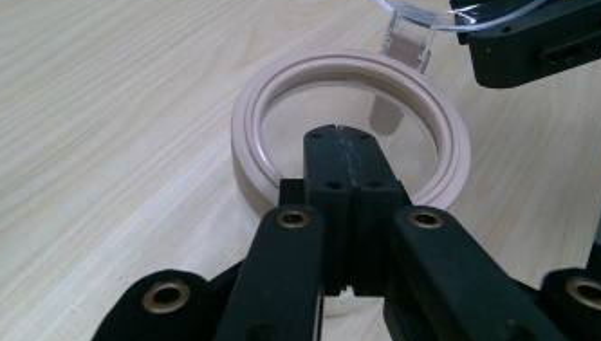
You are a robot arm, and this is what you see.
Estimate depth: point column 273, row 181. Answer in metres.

0.104

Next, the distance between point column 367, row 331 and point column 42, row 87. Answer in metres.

0.243

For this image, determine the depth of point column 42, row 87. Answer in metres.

0.250

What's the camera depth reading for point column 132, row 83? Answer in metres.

0.258

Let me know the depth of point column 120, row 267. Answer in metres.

0.191

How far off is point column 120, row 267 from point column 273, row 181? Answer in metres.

0.126

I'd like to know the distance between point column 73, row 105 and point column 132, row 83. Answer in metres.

0.038

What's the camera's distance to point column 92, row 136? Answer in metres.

0.232

